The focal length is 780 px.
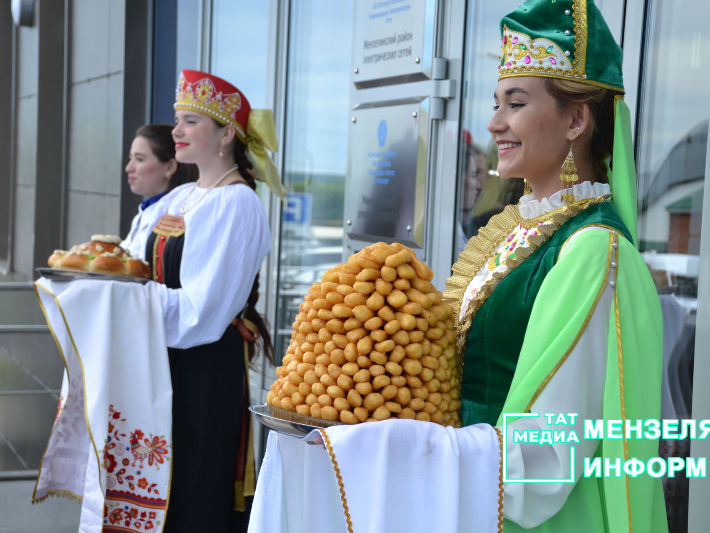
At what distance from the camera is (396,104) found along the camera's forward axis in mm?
3379

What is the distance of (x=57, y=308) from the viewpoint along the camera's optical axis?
2.74 metres

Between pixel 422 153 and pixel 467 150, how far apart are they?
24 centimetres

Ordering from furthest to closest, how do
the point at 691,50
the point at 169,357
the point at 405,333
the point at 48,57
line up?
the point at 48,57 > the point at 169,357 > the point at 691,50 > the point at 405,333

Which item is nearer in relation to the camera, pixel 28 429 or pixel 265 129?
pixel 265 129

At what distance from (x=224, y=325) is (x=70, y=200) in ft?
17.2

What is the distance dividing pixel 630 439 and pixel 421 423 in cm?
34

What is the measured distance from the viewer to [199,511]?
2.89 metres

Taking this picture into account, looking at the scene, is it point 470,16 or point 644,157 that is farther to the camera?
point 470,16

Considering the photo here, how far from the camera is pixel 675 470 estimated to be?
2045mm

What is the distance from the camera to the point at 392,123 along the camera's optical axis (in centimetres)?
342

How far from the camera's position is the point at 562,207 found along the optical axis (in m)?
1.46

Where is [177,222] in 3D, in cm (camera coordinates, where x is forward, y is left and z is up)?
(302, 68, 17)

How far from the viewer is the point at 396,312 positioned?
1.31m

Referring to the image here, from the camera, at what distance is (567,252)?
1.31 metres

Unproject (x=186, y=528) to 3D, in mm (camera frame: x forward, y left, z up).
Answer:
(2882, 618, -959)

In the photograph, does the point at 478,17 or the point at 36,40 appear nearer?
the point at 478,17

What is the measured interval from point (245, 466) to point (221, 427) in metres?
0.21

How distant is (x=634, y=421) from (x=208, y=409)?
77.3 inches

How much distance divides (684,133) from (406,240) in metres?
1.41

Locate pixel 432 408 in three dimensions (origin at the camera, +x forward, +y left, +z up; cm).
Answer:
(130, -13, -24)

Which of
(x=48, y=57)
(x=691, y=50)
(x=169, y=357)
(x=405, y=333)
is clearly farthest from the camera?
(x=48, y=57)

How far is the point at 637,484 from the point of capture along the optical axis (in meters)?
1.27
